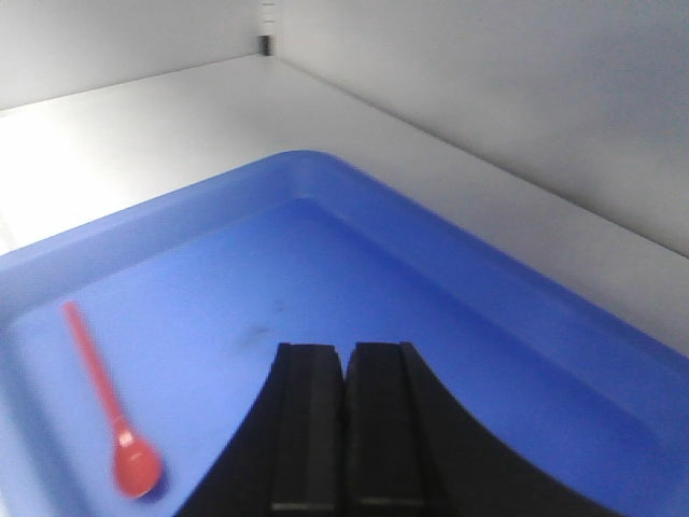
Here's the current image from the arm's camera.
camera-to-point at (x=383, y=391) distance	96 mm
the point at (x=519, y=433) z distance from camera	246 mm
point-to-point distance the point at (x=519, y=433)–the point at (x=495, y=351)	48 mm
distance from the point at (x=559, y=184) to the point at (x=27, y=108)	495 mm
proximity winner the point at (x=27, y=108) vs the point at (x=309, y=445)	The point at (x=309, y=445)
